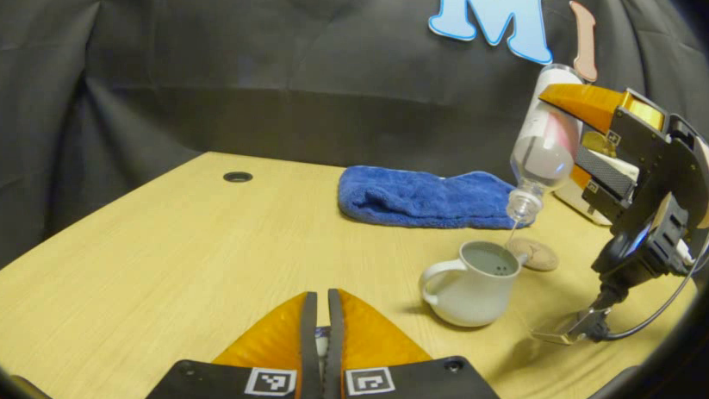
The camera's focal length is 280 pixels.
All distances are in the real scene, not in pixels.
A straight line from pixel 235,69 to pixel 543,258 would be 72.3 cm long.
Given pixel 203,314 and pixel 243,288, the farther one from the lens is pixel 243,288.
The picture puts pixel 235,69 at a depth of 50.6 cm.
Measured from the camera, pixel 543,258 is 34.4 cm away.
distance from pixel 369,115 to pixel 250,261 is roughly 45.7 cm
